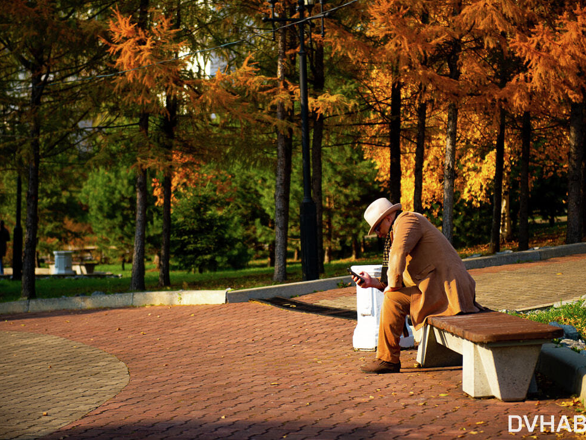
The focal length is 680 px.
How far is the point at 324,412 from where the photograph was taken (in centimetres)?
524

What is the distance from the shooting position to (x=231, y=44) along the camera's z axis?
53.5ft

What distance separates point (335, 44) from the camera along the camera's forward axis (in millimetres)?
14674

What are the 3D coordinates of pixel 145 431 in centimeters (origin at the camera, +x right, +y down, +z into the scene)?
(-107, 154, 493)

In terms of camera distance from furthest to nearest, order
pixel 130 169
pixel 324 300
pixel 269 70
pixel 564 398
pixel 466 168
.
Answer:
pixel 466 168 → pixel 269 70 → pixel 130 169 → pixel 324 300 → pixel 564 398

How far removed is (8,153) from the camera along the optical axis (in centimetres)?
1678

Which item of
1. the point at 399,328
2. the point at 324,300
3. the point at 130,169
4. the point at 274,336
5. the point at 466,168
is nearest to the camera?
the point at 399,328

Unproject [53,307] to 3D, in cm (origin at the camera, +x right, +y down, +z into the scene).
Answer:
(-494, 180, 1400)

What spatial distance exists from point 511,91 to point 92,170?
30.9 ft

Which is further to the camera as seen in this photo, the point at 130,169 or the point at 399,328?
the point at 130,169

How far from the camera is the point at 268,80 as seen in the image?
15551 mm

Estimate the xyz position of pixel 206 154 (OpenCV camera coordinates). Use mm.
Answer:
(-2087, -1582, 16288)

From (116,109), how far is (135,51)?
11.6 ft

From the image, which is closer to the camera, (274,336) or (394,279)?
(394,279)

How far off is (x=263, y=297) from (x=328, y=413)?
7.32 metres

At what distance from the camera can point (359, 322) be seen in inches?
300

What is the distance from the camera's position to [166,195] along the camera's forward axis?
1808 cm

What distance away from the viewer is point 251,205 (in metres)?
36.8

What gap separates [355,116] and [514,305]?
30.2ft

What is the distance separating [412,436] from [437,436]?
17cm

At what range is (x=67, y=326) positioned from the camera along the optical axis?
11197 mm

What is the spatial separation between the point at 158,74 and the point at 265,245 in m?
35.0

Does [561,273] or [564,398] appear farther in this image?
[561,273]
